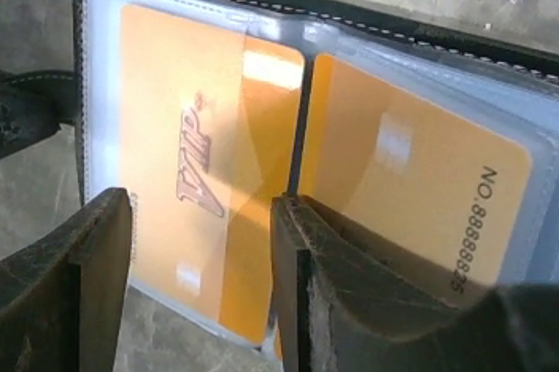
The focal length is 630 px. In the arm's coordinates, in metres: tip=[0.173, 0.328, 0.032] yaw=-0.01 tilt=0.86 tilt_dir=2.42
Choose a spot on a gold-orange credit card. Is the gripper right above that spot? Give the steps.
Gold-orange credit card: at (210, 93)
Spot straight below the gripper: (241, 182)
Gap right in the image ≈ -0.010 m
Gap up in the image ≈ 0.022 m
Image right, in the arm's axes = (cos(yaw), sin(yaw)) = (cos(-0.01), sin(-0.01)) = (1.000, -0.010)
Image up, in the arm's axes = (-sin(yaw), cos(yaw)) = (0.010, 1.000)
Move = gap right * image right + gap up * image up = -0.010 * (1.000, -0.010) + 0.022 * (0.010, 1.000) = (-0.010, 0.022) m
New position = tip + move = (0.173, 0.328) + (-0.010, 0.022) = (0.163, 0.350) m
Length of the move = sqrt((-0.010)^2 + 0.022^2) = 0.024 m
Lined up (within 0.02 m)? 0.024 >= 0.02, so no
